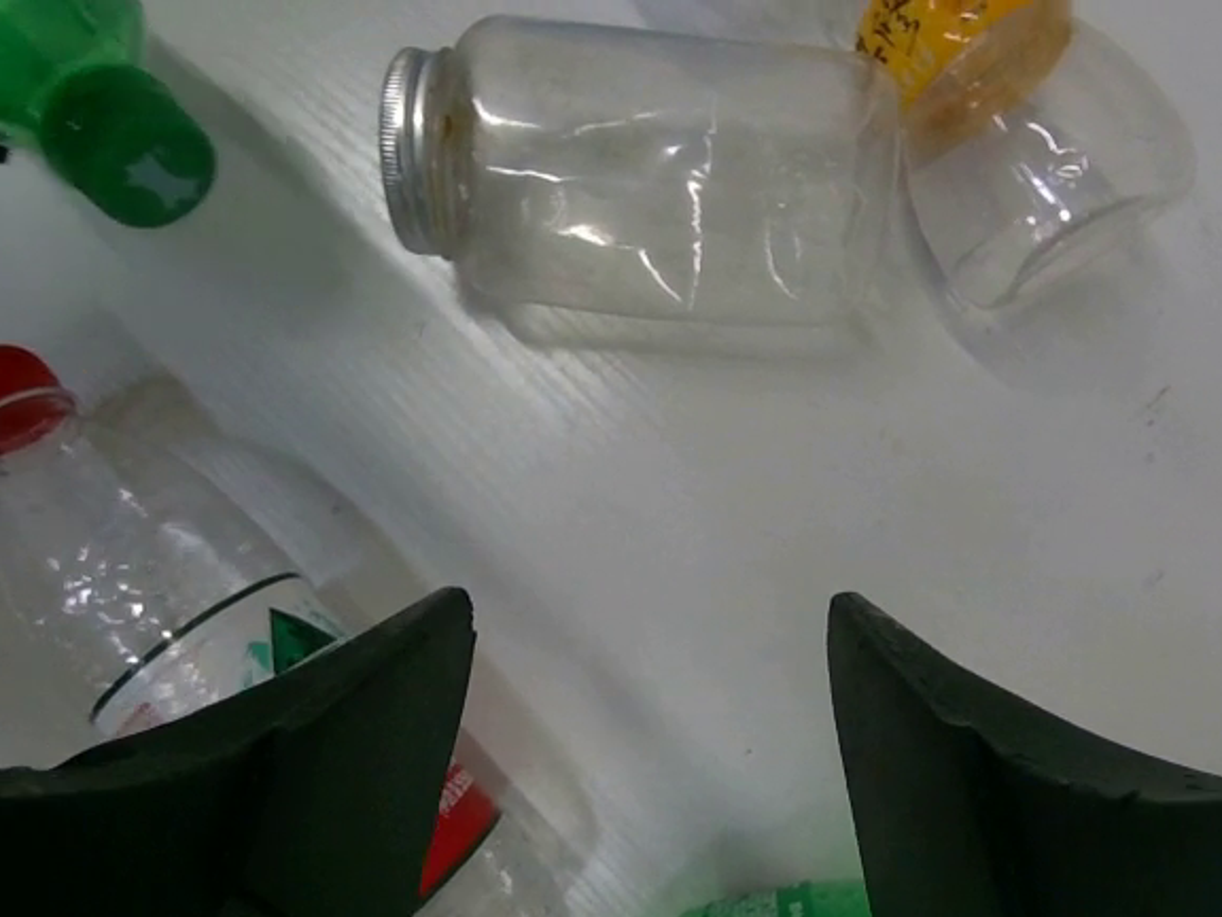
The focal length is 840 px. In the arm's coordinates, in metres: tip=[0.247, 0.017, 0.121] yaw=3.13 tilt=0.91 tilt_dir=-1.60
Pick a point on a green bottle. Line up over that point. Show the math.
Green bottle: pixel (68, 94)
Where the gripper would land: (653, 578)
Offset right in the picture ≈ -0.138 m
Offset up in the picture ≈ 0.117 m
Picture right, in the arm's axes = (cos(yaw), sin(yaw)) = (cos(3.13), sin(3.13)) = (-1.000, 0.012)
Picture up, in the arm's axes = (-sin(yaw), cos(yaw)) = (-0.012, -1.000)
Move = offset right * picture right + offset up * picture up = -0.138 * (-1.000, 0.012) + 0.117 * (-0.012, -1.000) = (0.137, -0.119) m
New position = tip + move = (0.247, 0.017) + (0.137, -0.119) = (0.384, -0.102) m
Length of the move = sqrt(0.137^2 + (-0.119)^2) = 0.181 m
Lined up to begin with (within 0.02 m)? 0.181 >= 0.02, so no
